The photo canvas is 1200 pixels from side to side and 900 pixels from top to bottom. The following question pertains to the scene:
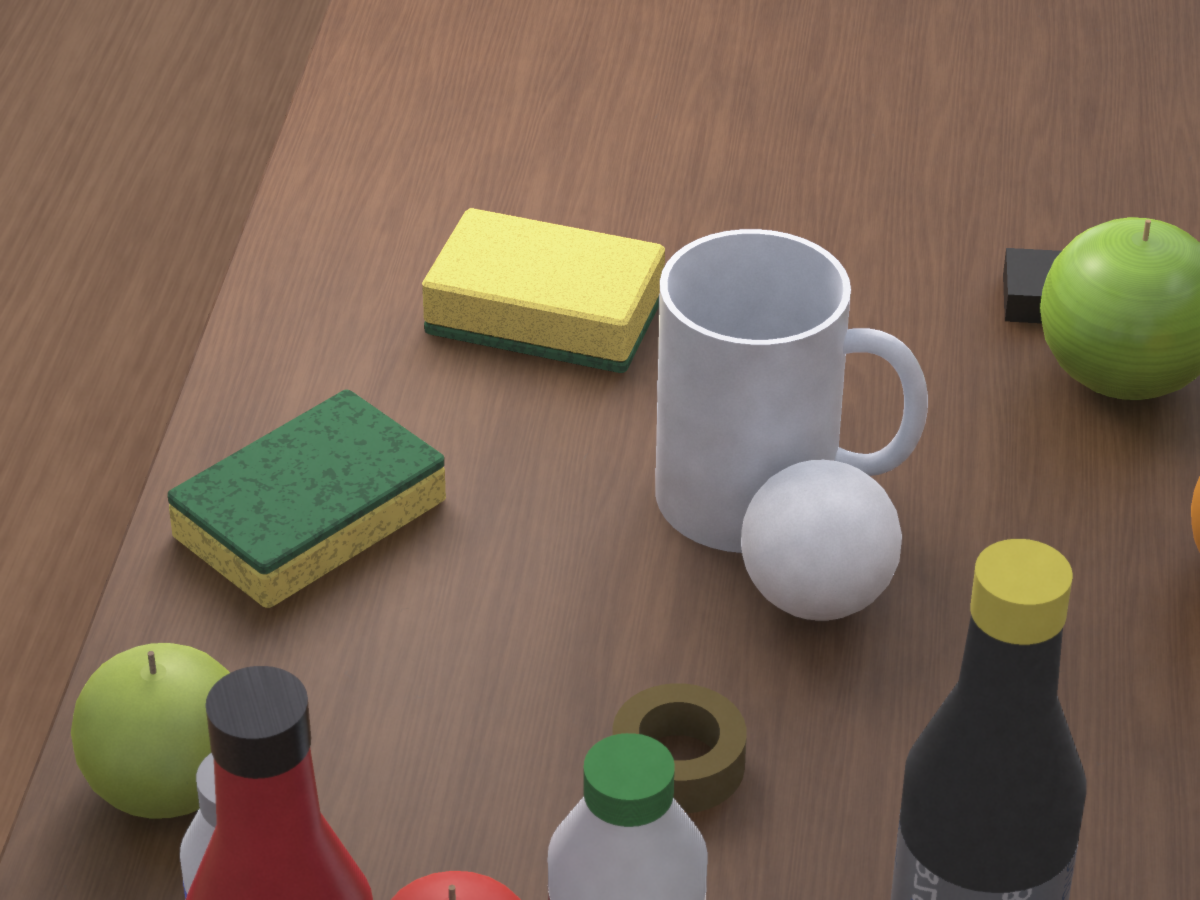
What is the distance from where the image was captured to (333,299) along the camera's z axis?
4.499 feet

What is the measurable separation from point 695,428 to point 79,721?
28.5cm

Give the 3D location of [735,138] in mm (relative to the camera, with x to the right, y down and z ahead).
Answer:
(70, -160, 1477)

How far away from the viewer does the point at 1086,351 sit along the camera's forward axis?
4.197 ft

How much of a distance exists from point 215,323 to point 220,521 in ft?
0.57

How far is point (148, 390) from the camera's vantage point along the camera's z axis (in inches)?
93.16

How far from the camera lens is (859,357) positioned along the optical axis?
52.73 inches

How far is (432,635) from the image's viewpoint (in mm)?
1196

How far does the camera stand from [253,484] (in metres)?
1.23

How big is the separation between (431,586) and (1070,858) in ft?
1.18

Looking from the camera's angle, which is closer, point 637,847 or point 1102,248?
point 637,847

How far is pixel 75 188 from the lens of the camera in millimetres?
2585

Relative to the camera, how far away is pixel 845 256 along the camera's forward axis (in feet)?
4.59

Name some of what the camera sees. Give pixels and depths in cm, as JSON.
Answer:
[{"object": "mug", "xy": [758, 386], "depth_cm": 117.6}, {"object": "ball", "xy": [821, 540], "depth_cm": 116.0}]

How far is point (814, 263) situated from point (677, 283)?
59mm

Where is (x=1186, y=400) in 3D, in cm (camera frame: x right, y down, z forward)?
(26.9, -2.3, 131.6)

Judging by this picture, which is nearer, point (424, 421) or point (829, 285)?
point (829, 285)
